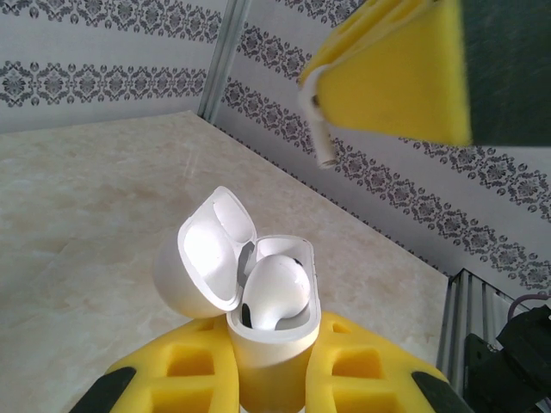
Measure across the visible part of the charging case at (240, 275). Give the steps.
Real span ~ 3.7 cm
Opposite edges: (180, 227), (316, 335)
Span in pixels = sqrt((316 - 180)**2 + (335 - 227)**2) = 174 px
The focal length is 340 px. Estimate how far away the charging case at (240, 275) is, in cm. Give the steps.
Depth = focal length * real span / span in pixels = 340 * 3.7 / 174 = 7.2 cm
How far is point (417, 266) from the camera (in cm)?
65.4
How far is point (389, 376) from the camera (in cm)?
6.0
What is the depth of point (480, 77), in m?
0.08
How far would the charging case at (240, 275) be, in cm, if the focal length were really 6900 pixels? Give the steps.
Depth = focal length * real span / span in pixels = 6900 * 3.7 / 174 = 146.7 cm
